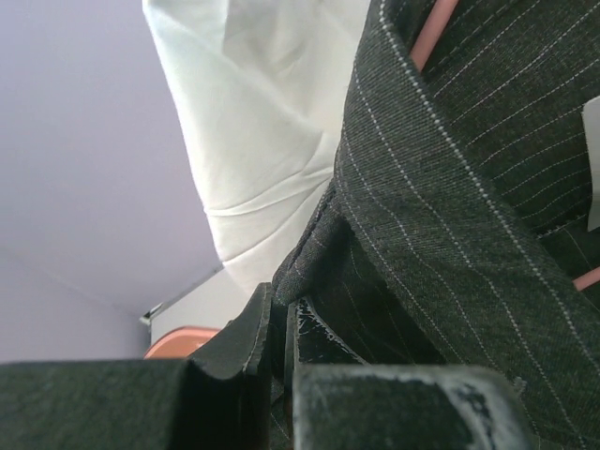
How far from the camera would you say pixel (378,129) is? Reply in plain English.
It's roughly 2.8 inches from the lens.
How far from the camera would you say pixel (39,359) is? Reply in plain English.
It's roughly 21.6 inches from the lens.
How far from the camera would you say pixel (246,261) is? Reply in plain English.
It's roughly 10.0 inches from the lens.
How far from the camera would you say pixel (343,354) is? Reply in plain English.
It's roughly 3.1 inches from the lens.
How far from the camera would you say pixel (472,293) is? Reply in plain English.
It's roughly 3.1 inches from the lens.
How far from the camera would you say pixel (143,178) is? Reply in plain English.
It's roughly 24.5 inches from the lens.
